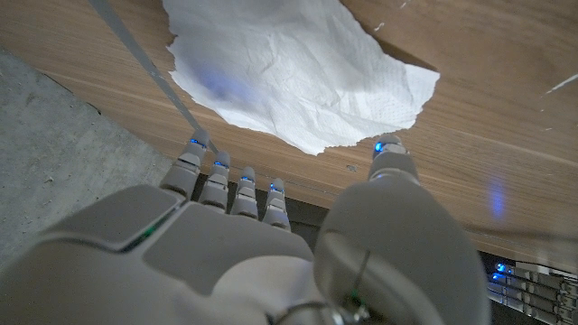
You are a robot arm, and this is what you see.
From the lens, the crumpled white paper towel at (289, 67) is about 0.159 metres away.
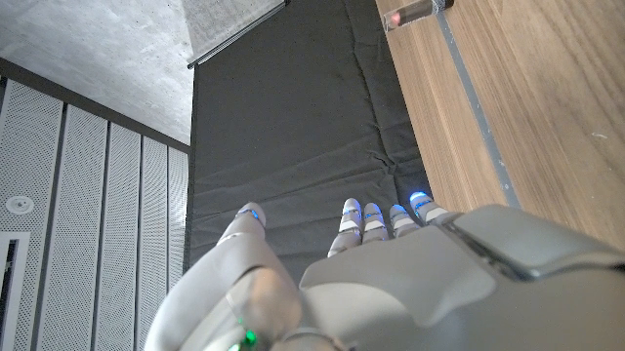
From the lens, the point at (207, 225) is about 0.807 metres away.
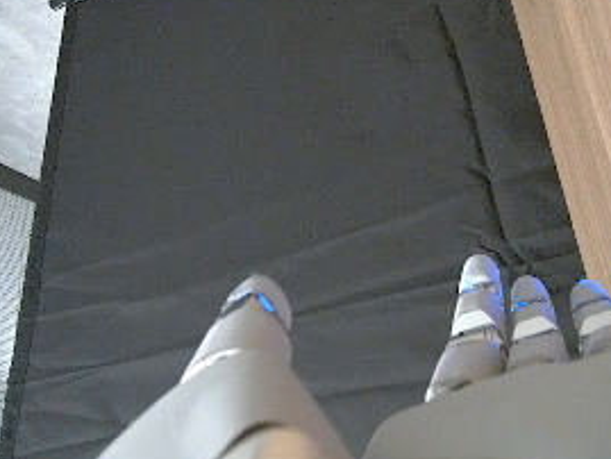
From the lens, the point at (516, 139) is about 0.612 metres away.
